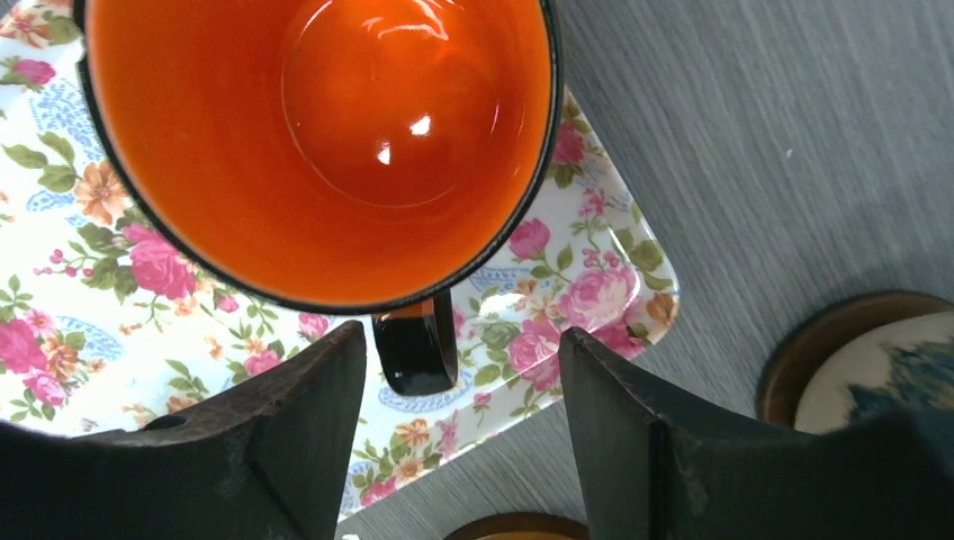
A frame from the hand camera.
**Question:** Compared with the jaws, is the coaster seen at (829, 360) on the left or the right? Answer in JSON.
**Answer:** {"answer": "right"}

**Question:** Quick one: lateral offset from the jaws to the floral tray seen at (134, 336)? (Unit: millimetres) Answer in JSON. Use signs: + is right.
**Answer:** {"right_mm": -137}

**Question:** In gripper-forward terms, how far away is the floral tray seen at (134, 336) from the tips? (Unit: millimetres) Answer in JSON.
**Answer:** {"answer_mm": 28}

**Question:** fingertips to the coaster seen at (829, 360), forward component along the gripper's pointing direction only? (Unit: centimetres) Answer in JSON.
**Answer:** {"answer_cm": 0.6}

